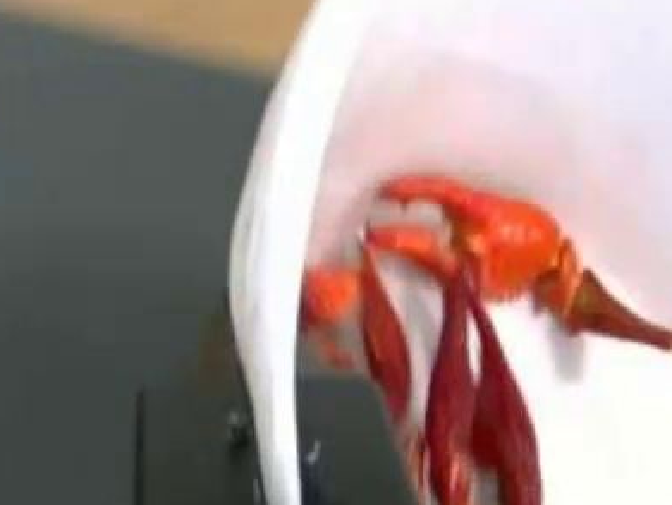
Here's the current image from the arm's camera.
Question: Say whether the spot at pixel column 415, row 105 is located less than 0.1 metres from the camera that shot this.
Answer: No

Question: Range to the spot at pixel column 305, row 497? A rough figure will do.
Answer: It's about 0.11 metres away.

